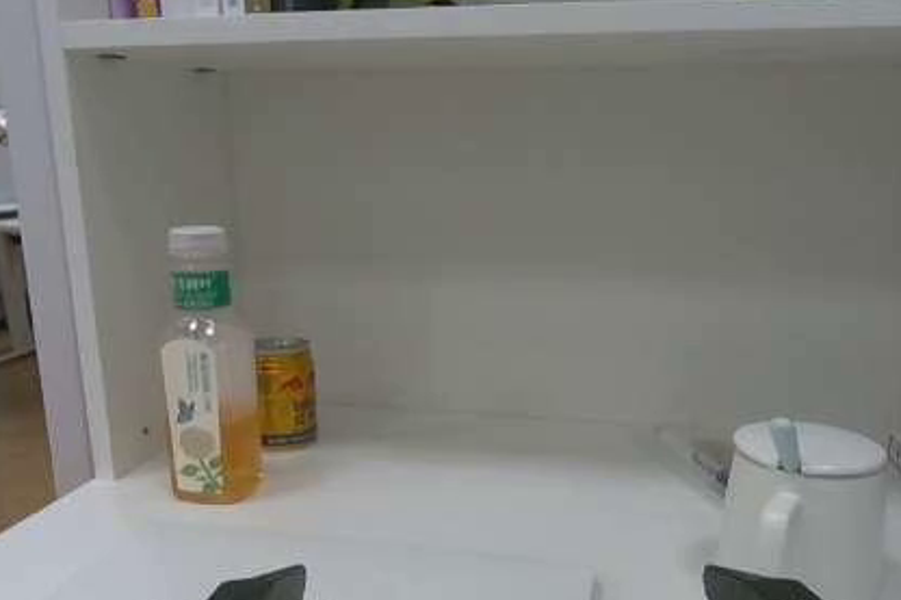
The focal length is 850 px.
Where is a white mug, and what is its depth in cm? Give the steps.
Pixel: (802, 516)
Opposite edges: (727, 503), (883, 526)
Apparent size = √((883 - 727)² + (526 - 503)²) = 158 px
Physical size ≈ 8.4 cm
Depth = focal length × physical size / apparent size = 850 × 8.4 / 158 = 45.2 cm
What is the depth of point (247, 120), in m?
0.81
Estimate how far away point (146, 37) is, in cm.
57.6
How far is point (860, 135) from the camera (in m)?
0.70
